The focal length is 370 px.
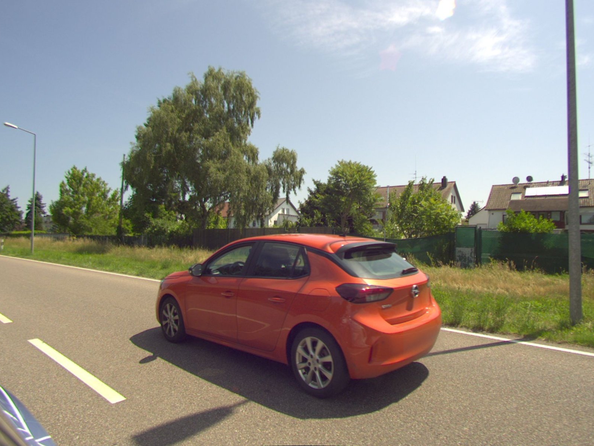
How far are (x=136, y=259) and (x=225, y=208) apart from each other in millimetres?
9380

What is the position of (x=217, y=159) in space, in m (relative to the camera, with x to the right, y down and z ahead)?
(-5.94, -4.66, 28.00)

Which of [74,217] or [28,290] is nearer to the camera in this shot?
[28,290]

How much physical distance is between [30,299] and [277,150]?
2501 cm

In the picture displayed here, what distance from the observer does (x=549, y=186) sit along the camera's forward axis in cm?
4683

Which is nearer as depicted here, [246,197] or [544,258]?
[544,258]

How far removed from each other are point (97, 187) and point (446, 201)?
47.7 meters

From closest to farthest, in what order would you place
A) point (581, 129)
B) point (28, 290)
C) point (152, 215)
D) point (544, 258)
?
point (581, 129) < point (28, 290) < point (544, 258) < point (152, 215)

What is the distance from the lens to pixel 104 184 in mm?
54689

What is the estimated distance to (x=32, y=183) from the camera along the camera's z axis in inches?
1022

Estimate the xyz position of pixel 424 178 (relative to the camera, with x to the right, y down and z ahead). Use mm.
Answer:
(7559, -2591, 21773)

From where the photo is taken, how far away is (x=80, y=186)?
53.2 metres

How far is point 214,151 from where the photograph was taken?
86.4ft

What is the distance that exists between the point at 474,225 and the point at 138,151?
22.5m

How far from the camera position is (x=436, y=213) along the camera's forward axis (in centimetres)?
1758

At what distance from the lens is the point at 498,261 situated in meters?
15.5

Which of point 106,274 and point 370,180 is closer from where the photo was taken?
point 106,274

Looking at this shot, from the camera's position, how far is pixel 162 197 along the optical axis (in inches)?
1638

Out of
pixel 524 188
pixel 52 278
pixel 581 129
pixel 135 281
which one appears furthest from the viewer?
pixel 524 188

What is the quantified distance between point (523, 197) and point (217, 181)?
40.0 meters

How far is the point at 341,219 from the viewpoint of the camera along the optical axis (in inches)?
813

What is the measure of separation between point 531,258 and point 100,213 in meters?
52.5

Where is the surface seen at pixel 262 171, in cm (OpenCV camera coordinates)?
(-260, -386, 2847)
